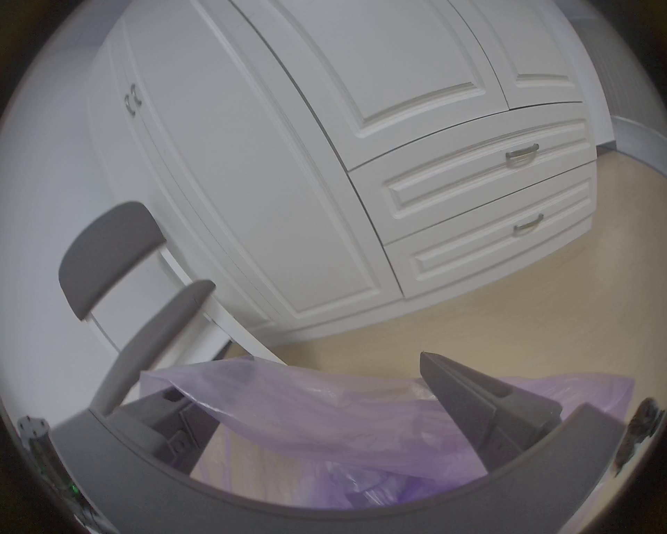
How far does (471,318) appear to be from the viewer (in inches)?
15.98

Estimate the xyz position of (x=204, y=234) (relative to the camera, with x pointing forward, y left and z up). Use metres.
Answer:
(0.456, 0.377, 0.097)

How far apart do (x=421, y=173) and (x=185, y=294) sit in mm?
463

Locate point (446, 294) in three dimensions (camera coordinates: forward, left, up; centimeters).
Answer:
(48.1, -33.7, -8.2)

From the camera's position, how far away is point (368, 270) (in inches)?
18.08

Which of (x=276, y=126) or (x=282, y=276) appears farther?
(x=282, y=276)

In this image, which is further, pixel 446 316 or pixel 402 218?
pixel 446 316

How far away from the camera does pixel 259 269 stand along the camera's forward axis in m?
0.501

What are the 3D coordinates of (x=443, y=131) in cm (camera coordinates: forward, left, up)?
(26.2, -21.2, 26.1)

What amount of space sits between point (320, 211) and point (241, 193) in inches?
7.80

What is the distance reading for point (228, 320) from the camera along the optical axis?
25.2 centimetres

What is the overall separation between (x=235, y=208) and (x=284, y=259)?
0.602 ft

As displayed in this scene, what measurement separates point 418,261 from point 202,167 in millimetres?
590

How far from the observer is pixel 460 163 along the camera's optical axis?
289 millimetres

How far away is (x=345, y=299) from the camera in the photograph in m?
0.527

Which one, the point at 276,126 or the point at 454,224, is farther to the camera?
the point at 454,224

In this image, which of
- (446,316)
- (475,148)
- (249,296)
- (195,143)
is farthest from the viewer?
(249,296)

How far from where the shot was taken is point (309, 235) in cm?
42.4

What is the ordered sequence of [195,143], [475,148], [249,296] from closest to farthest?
1. [475,148]
2. [195,143]
3. [249,296]

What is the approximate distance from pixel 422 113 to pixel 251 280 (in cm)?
60.3

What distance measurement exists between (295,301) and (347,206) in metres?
0.334

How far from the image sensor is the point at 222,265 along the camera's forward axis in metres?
0.511

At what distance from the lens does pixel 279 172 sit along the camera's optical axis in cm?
34.9
